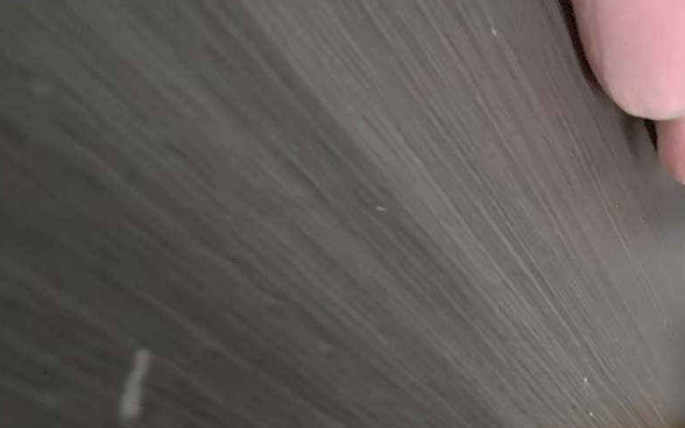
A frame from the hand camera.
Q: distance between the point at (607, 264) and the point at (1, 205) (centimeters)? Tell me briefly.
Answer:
Measured in 3D, the distance from the point at (607, 264) to the point at (1, 205) is 21.6 cm.
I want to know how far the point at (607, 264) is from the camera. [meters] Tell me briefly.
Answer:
Relative to the camera, the point at (607, 264) sits at a depth of 0.241 m.
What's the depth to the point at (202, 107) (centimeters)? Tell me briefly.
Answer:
From the viewpoint of this photo, the point at (202, 107) is 11.5 cm away.
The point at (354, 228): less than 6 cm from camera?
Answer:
Nope
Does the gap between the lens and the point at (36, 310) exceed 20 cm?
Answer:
Nope
